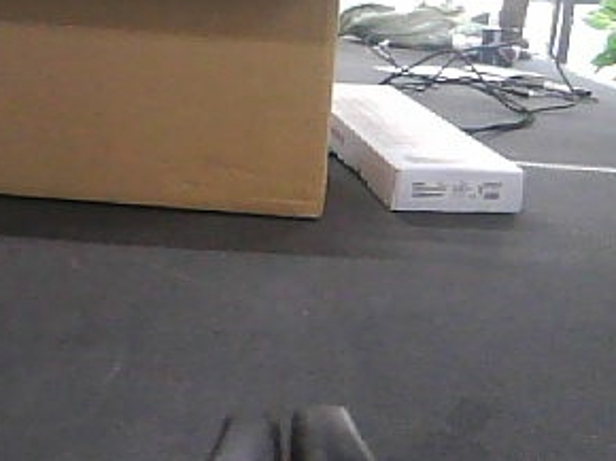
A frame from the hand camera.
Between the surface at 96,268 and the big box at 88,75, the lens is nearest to the surface at 96,268.
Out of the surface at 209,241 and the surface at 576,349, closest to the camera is the surface at 576,349.
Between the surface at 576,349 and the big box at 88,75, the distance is 493 millimetres.
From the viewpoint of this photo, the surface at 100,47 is 932 millimetres away.
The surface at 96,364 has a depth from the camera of 635 millimetres.
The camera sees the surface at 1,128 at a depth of 958 millimetres.
